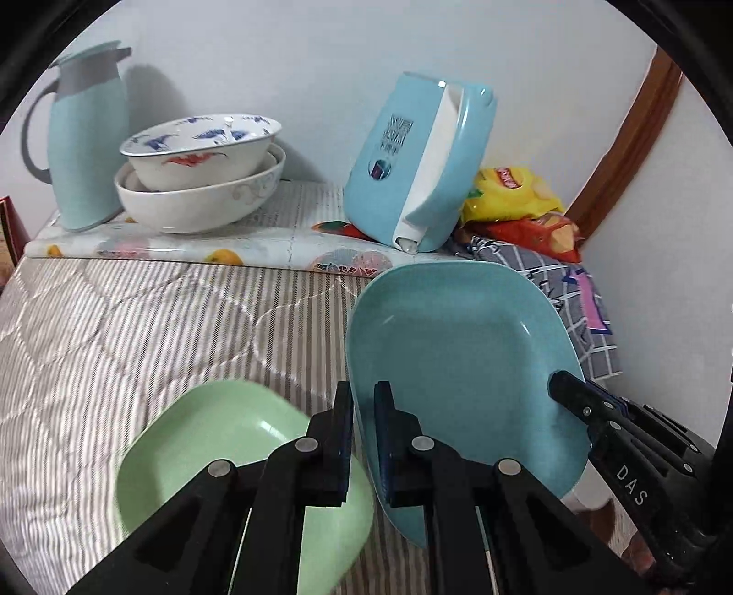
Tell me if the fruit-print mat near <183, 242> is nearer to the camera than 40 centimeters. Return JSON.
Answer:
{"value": true}
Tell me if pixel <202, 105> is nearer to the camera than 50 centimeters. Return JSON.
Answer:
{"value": true}
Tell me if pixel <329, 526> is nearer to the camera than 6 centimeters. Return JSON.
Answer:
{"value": false}
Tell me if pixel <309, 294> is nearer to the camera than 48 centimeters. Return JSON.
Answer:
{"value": true}
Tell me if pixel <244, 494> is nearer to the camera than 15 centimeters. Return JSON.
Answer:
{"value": true}
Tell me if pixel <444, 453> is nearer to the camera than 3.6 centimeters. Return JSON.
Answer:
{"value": false}
